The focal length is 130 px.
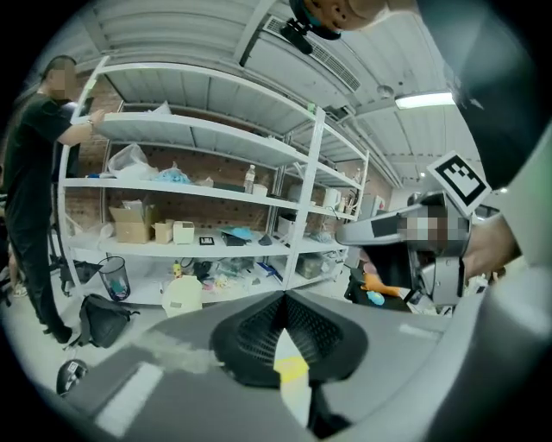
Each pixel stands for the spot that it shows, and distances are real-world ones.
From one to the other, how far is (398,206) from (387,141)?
2.347 metres

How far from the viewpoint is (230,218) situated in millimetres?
1437

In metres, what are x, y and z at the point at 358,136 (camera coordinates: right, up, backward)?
(1.320, 1.494, -1.771)

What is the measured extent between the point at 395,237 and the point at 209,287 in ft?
4.129

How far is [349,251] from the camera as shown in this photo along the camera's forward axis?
214.5 cm

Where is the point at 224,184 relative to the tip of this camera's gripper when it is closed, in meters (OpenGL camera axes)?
(-0.379, 0.324, -0.700)

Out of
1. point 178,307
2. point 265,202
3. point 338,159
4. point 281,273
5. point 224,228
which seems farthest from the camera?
point 338,159

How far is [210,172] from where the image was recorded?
1208mm

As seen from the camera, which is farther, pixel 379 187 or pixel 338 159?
pixel 379 187

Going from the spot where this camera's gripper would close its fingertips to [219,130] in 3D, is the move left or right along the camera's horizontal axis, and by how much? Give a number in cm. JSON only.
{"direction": "left", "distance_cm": 37.9}

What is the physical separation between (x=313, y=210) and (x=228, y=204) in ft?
2.983

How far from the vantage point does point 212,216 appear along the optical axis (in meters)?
1.333

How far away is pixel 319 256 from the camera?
5.073 feet

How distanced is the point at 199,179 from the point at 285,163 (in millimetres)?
903

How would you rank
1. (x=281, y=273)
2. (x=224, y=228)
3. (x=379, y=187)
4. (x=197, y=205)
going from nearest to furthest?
(x=224, y=228) < (x=197, y=205) < (x=281, y=273) < (x=379, y=187)

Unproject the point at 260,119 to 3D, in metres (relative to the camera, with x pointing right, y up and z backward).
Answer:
(-0.209, 1.083, -1.120)

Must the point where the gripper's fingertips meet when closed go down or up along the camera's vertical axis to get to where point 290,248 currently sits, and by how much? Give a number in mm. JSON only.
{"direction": "down", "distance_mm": 174}

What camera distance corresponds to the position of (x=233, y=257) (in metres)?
1.312

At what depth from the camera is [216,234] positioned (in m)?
1.109

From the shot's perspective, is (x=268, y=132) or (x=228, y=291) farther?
(x=268, y=132)

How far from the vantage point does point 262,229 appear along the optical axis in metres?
1.659

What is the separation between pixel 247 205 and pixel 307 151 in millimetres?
1103

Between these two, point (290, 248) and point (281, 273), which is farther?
point (281, 273)

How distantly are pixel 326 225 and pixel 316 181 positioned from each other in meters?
0.807

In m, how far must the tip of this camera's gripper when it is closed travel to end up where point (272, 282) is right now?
1.287

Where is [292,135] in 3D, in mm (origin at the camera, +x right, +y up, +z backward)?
(150, 1072, -1392)

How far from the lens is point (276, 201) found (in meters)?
0.972
